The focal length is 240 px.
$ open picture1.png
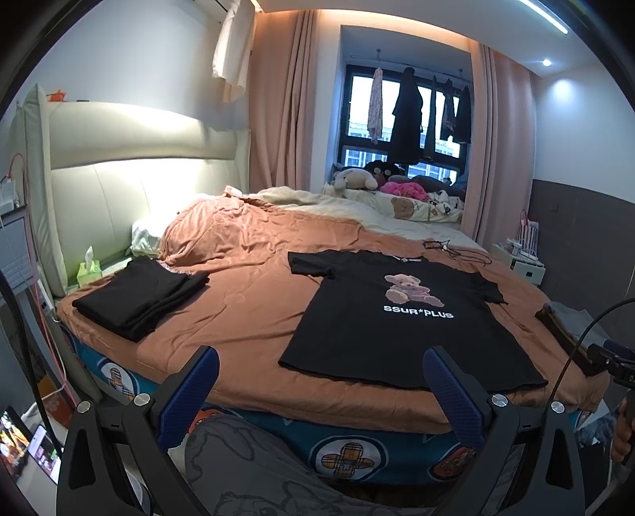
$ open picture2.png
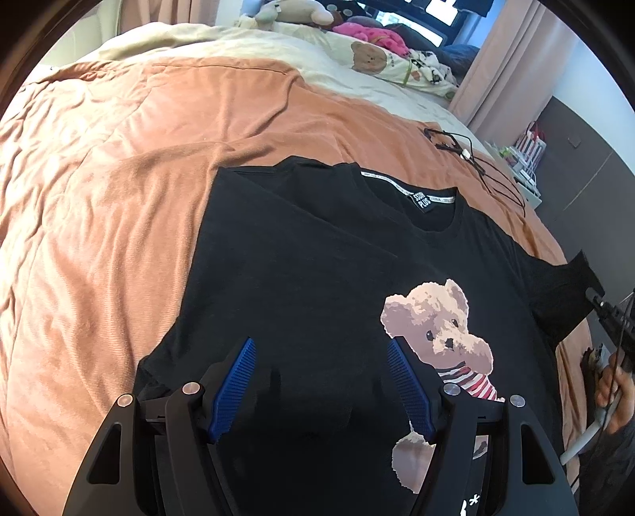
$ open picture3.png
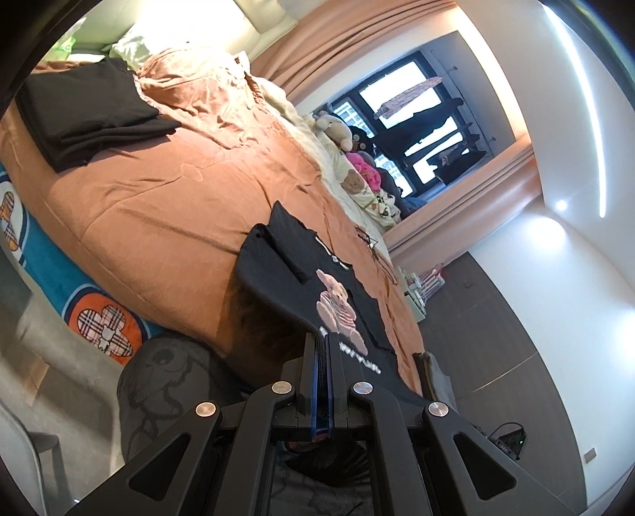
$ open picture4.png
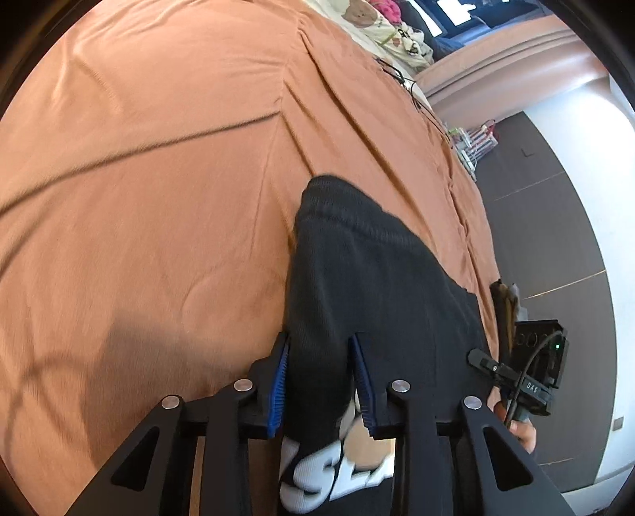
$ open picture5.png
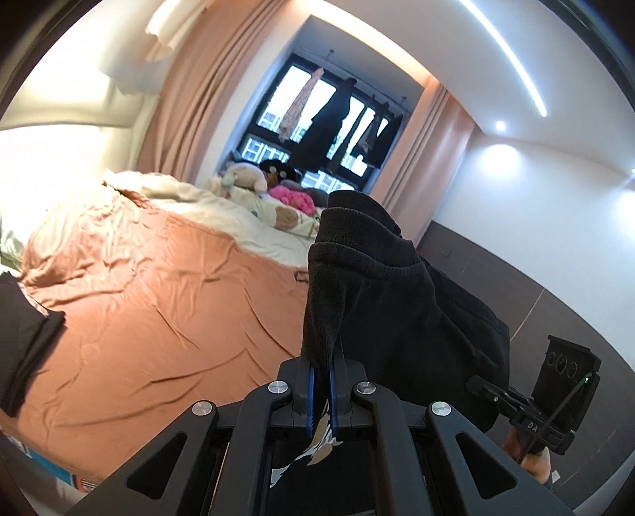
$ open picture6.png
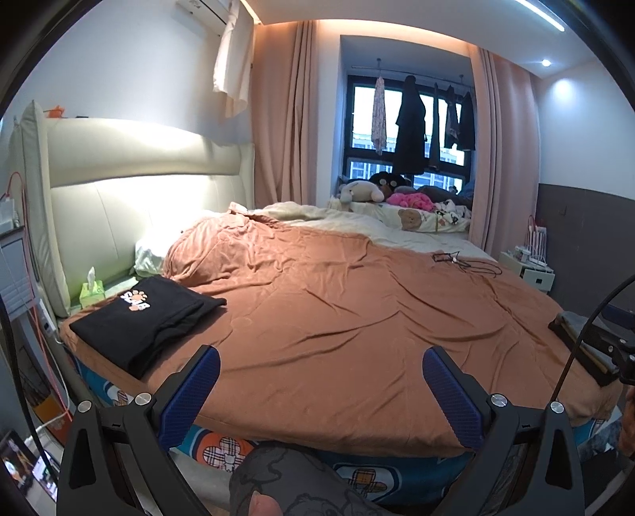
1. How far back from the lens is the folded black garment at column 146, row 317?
Depth: 17.7 in.
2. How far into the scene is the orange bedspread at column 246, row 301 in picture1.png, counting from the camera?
I'd estimate 22.8 in.
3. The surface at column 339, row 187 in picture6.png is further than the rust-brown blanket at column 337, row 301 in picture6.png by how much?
56.3 in farther.
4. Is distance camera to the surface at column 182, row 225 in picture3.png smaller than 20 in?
yes
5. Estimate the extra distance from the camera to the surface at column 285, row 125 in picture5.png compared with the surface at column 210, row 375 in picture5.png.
It's 47.4 in deeper.
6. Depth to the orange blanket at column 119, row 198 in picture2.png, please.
That's 7.4 in.
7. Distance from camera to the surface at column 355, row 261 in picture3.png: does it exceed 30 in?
yes
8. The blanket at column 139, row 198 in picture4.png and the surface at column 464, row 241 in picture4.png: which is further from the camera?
The surface at column 464, row 241 in picture4.png is the more distant one.
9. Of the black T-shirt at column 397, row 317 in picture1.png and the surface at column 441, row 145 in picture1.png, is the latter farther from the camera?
yes
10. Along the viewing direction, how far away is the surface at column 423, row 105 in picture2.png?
31.3 in.
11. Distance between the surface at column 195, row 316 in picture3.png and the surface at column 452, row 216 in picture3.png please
I get 85.7 in.
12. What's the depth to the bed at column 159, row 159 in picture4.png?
Maybe 3.6 in.
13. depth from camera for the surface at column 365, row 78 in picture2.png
The camera is 30.1 in from the surface at column 365, row 78 in picture2.png.
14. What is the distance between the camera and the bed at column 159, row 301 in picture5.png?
Looks like 23.9 in.
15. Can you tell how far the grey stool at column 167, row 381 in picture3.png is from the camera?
The camera is 7.7 in from the grey stool at column 167, row 381 in picture3.png.
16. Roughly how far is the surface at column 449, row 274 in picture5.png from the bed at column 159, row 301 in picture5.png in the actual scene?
Around 79.6 in, point to point.
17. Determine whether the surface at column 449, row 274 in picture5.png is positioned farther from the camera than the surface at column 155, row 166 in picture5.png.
yes
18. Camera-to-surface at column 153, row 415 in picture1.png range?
I'd say 2.4 in.
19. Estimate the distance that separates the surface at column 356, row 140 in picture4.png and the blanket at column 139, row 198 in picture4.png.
My estimate is 9.0 in.
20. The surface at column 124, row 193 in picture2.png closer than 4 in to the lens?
no
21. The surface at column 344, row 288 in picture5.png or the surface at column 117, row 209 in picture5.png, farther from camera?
The surface at column 117, row 209 in picture5.png is the more distant one.
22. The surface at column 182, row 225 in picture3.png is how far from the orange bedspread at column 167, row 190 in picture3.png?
About 2.8 in apart.
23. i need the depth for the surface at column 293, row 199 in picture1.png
Approximately 55.4 in.
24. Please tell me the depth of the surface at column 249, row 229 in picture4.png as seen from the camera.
Looks like 4.7 in.
